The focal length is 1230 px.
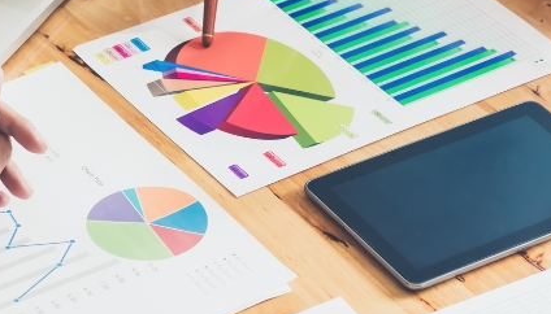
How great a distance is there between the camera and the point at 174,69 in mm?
1223

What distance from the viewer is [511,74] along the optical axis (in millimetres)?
1281

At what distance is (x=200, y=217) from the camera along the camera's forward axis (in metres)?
1.06

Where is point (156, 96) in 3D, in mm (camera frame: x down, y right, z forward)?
(-59, -115, 1187)

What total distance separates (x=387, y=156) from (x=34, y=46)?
374 mm

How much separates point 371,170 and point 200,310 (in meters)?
0.23

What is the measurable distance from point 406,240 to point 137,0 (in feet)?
1.40

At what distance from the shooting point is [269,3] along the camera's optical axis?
4.34ft

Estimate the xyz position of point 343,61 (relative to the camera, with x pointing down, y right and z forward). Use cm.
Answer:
(-10, 7, 126)

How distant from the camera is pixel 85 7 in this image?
129 cm

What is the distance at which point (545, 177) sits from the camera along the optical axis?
45.2 inches

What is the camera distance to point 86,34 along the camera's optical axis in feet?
4.11

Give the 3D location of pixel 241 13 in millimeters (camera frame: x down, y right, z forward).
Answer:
(-153, -36, 1302)

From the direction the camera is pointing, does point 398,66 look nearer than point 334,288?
No

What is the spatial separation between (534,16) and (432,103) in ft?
0.73

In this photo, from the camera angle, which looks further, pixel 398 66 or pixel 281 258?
pixel 398 66

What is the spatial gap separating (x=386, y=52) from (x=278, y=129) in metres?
0.18

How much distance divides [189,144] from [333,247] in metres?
0.17

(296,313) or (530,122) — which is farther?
(530,122)

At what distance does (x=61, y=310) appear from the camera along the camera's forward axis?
96 centimetres

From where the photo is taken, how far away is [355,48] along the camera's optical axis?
1.28 m
